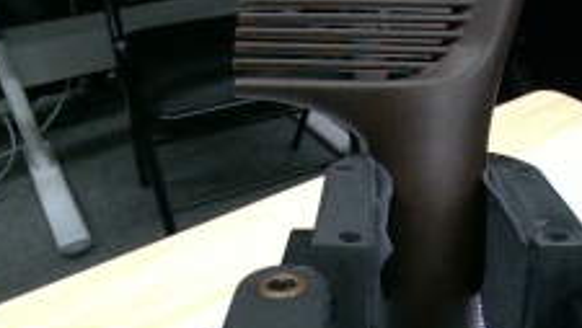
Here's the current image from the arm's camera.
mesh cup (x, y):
not found
